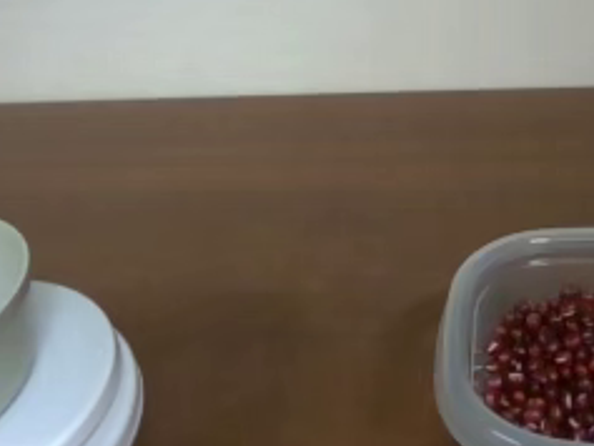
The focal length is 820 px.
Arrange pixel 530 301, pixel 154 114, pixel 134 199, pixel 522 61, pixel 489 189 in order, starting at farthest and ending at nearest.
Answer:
pixel 154 114, pixel 522 61, pixel 134 199, pixel 489 189, pixel 530 301

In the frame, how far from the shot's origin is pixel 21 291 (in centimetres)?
30.9

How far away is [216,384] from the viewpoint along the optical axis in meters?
0.374

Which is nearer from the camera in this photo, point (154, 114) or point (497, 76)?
point (497, 76)

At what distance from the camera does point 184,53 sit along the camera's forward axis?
65.1 cm

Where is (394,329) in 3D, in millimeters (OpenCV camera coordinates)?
(47, 50, 387)

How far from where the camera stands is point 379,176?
1.686 ft

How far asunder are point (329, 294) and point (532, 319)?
13.9 cm

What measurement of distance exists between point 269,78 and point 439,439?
0.385m

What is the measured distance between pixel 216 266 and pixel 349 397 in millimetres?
129

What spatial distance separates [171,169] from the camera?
0.563m

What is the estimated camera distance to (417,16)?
1.941 feet

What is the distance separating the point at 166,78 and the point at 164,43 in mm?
29

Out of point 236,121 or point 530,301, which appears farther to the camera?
point 236,121

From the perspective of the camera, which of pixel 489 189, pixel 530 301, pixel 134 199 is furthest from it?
pixel 134 199

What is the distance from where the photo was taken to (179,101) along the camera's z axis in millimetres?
663

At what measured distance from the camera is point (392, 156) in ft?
1.755

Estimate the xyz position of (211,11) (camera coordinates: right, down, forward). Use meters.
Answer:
(-0.063, -0.162, 0.627)

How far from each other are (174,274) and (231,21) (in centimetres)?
25.1

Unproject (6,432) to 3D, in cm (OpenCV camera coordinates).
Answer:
(-10.4, 7.5, 31.2)

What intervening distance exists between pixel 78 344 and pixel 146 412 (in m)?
0.044

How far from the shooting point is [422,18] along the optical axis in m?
0.592

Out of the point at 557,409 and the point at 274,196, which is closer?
the point at 557,409
